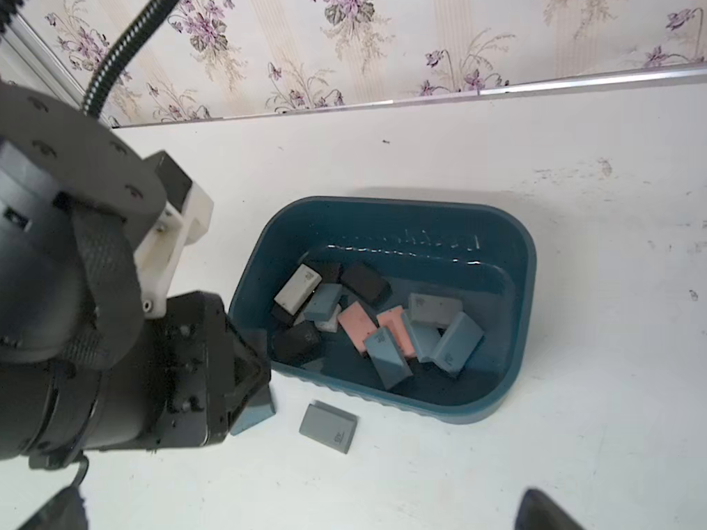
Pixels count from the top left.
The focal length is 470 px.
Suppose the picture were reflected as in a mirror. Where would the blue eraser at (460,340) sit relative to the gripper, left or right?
left

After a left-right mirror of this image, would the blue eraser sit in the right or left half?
left

